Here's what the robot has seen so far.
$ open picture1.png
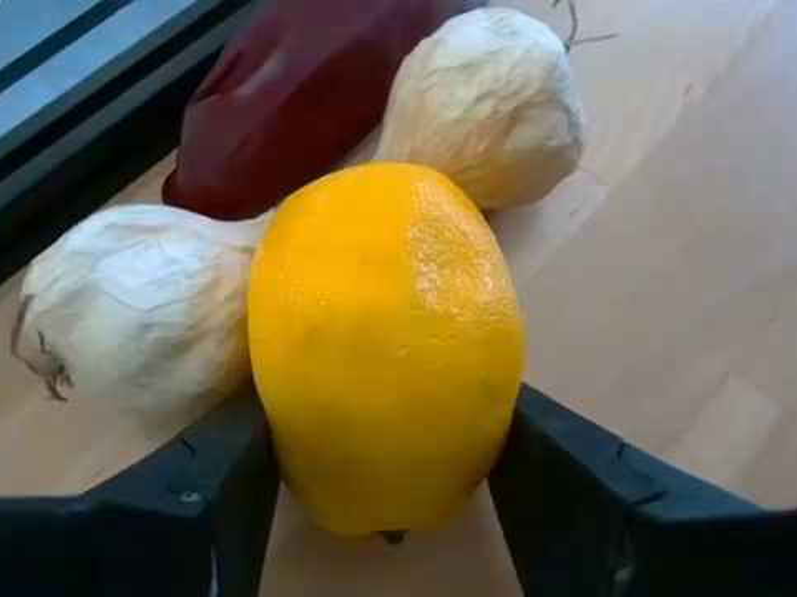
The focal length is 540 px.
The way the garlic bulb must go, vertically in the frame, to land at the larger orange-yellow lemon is down.
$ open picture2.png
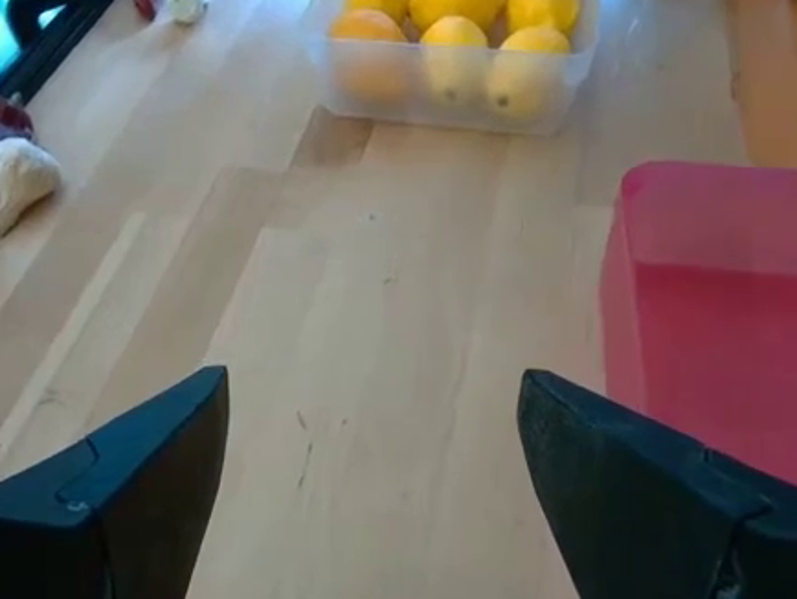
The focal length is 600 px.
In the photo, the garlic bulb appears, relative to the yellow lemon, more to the left.
